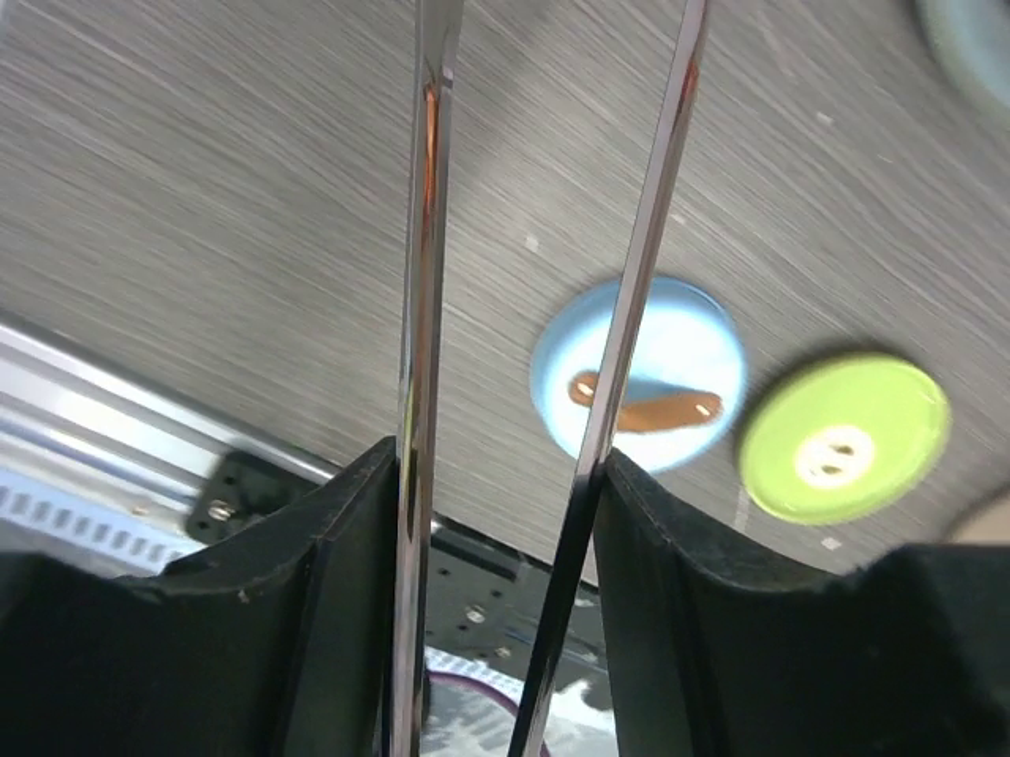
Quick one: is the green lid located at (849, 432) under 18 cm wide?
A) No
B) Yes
B) Yes
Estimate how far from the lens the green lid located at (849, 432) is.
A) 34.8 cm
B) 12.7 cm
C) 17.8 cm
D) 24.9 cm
A) 34.8 cm
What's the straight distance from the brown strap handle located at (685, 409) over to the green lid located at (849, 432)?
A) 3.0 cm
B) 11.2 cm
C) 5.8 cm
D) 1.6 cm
B) 11.2 cm
